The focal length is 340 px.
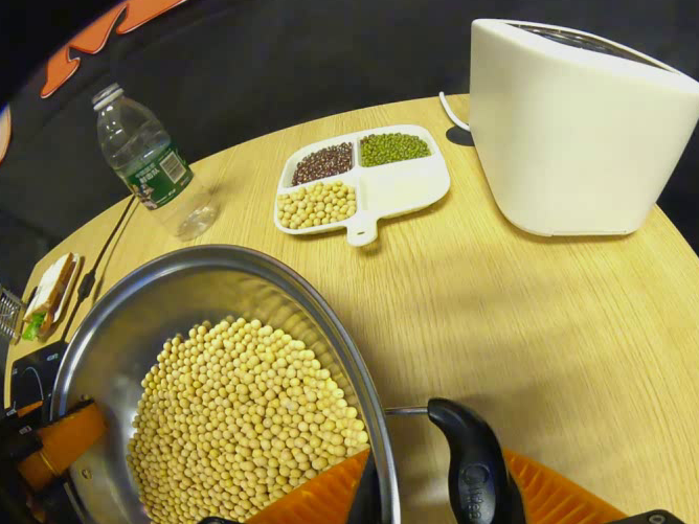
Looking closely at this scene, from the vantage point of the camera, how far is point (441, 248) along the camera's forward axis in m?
0.252

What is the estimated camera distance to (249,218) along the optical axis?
0.336 metres

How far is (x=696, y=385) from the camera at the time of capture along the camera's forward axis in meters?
0.129

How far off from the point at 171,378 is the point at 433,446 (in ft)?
0.629

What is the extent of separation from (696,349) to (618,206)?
13.5 cm

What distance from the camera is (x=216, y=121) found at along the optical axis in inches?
19.31

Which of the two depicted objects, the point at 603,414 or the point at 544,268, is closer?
the point at 603,414

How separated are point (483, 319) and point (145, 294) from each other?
9.20 inches

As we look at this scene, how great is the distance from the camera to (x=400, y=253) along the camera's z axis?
25.7cm

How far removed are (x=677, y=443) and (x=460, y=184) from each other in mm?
291

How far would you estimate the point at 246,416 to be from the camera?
0.184m

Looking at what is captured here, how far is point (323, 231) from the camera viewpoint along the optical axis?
0.941ft

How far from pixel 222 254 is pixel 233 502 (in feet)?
0.546

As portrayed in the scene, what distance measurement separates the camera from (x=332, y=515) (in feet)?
0.251

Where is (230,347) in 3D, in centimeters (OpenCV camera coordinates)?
(-8.3, 6.1, 21.9)

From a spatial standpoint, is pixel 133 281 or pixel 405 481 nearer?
pixel 405 481

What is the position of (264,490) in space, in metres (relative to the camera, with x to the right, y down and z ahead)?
(-0.058, 0.140, 0.152)

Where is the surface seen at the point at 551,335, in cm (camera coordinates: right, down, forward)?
(12.9, 4.9, 18.8)

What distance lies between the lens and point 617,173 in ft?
0.525

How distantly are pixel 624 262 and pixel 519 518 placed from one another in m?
0.236
